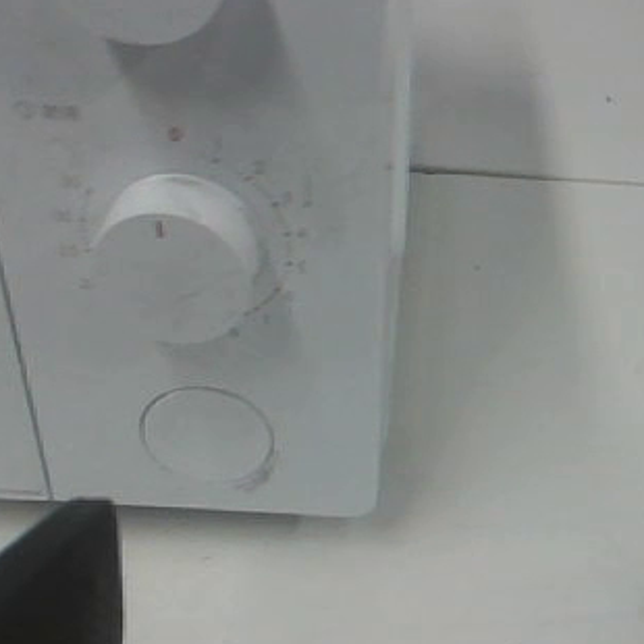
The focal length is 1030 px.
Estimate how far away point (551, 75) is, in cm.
63.5
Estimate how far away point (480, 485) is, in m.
0.339
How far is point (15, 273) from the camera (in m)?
0.253
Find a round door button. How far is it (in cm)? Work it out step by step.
Location: (208, 433)
Opposite edges: (143, 425), (272, 447)
Span in the image = √((272 − 143)² + (447 − 425)²) = 131 px
Real span ≈ 3.5 cm
Depth = focal length × real span ÷ span in the image = 1030 × 3.5 ÷ 131 = 27.5 cm
